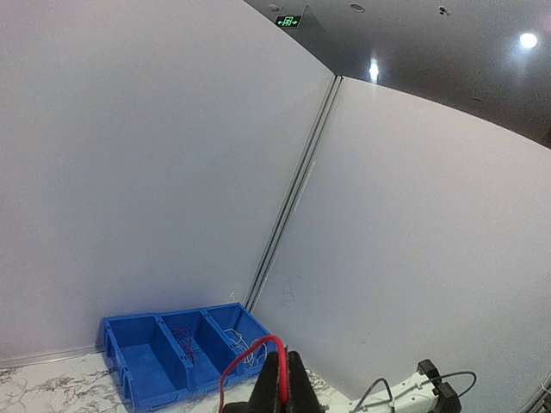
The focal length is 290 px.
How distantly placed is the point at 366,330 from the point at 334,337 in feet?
0.39

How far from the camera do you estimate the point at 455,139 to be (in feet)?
2.29

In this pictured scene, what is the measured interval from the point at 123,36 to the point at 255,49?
1.094ft

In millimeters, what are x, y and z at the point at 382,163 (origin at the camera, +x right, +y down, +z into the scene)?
(307, -146, 834)

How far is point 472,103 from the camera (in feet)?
7.87

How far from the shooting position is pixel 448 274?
2.301 feet

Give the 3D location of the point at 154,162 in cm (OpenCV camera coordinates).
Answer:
(-27.5, -10.9, 58.6)

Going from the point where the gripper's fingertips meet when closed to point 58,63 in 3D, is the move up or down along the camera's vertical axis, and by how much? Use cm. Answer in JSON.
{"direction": "up", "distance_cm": 30.8}

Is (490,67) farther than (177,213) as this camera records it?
Yes

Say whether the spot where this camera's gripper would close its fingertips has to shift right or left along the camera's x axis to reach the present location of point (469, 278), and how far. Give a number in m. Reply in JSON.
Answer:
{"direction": "right", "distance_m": 0.513}

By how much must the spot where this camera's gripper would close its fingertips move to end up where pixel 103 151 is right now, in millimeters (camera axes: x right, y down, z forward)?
(-347, -173, 395)

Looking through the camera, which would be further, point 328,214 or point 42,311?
point 328,214

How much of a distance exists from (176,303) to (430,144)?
88.0cm

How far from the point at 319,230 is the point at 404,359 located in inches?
19.77

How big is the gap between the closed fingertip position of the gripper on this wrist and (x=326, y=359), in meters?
0.95

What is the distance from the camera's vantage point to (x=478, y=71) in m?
1.82

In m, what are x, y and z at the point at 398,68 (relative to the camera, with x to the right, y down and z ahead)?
(1.179, -1.449, 2.520)

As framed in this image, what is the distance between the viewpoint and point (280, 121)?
827 mm

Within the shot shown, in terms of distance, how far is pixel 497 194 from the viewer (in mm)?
629

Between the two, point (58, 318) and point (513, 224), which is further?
point (513, 224)

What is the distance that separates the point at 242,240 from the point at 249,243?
0.04 m

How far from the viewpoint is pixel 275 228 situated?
1034 millimetres

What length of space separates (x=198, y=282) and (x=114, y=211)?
0.38 meters

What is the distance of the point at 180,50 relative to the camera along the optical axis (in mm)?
512

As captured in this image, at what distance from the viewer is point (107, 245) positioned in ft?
1.87

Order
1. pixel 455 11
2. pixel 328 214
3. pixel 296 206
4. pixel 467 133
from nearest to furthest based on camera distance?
pixel 467 133 → pixel 328 214 → pixel 296 206 → pixel 455 11

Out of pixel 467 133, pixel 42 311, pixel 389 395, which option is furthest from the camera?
pixel 467 133
